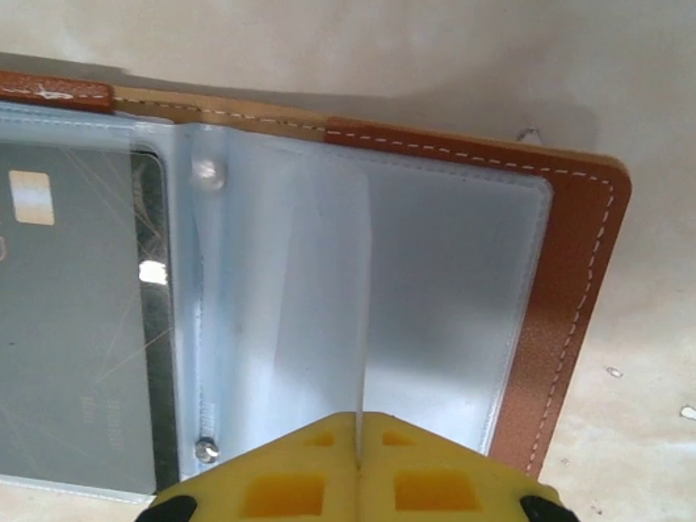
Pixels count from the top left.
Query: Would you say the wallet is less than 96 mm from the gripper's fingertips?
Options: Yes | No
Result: Yes
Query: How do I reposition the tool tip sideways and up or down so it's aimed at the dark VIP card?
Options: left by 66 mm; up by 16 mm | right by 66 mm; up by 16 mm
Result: left by 66 mm; up by 16 mm
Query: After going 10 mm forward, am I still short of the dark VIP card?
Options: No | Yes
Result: Yes
